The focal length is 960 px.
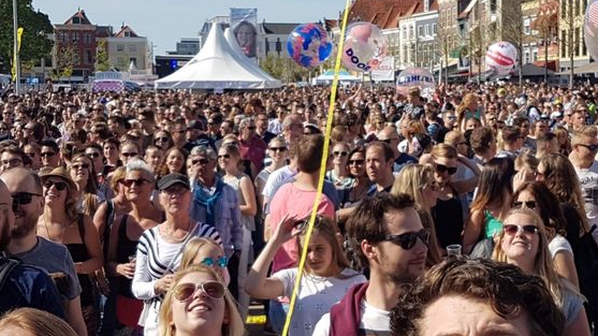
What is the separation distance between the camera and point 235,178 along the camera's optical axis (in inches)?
325

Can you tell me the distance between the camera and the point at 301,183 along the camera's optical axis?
619 cm

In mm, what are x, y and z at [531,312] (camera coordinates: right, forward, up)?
(450, 1828, -280)

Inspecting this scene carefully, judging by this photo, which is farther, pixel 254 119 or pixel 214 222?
pixel 254 119

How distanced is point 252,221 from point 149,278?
3.49 metres

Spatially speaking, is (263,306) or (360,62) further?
(360,62)

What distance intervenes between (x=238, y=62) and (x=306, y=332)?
25723 mm

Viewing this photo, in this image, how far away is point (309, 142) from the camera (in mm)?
6334

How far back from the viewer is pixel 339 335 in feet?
10.8

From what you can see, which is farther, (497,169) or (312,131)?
(312,131)

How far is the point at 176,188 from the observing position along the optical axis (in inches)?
213

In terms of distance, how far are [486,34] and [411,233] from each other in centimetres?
6478

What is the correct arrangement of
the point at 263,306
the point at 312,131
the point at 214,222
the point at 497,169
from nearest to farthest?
1. the point at 497,169
2. the point at 214,222
3. the point at 263,306
4. the point at 312,131

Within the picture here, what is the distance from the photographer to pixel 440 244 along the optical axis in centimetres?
702

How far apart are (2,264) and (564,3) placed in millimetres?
61819

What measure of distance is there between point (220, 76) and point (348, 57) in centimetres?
454

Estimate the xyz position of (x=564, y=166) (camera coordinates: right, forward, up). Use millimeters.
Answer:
(1672, 5936, 6)

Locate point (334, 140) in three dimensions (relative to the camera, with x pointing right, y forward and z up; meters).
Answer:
(0.34, 9.19, 0.27)

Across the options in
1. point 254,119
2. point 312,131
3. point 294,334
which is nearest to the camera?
point 294,334

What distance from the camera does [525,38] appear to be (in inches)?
2729

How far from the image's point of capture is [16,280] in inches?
135

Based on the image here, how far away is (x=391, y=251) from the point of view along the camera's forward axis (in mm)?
3457

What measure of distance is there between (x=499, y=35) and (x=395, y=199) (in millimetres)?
57559
